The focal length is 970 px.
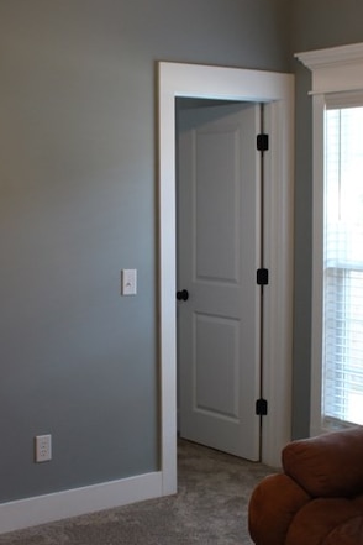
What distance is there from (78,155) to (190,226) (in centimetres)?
137

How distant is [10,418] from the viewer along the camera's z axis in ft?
14.3

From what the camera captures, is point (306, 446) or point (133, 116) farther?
point (133, 116)

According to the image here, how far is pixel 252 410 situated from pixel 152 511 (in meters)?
1.01

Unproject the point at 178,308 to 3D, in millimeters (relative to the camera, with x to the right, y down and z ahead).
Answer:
(-19, 218, 5876)

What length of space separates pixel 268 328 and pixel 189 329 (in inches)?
25.0

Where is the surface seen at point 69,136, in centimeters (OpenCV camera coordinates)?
(-51, -62, 445)

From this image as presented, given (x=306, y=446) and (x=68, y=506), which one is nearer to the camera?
(x=306, y=446)

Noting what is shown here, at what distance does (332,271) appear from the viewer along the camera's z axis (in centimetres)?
508

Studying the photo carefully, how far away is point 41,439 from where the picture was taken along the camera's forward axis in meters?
4.44

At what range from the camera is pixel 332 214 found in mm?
5060

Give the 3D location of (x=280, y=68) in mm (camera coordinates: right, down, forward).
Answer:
(528, -1082, 5174)

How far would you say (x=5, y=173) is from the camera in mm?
4267

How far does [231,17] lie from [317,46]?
48cm

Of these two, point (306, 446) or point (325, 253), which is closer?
point (306, 446)

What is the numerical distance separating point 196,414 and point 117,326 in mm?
1338

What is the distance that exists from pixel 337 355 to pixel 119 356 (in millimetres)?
1184

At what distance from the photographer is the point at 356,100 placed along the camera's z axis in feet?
15.9

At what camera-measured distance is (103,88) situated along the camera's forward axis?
453 centimetres

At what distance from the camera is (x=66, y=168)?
14.6 ft

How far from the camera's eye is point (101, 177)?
4.56 metres
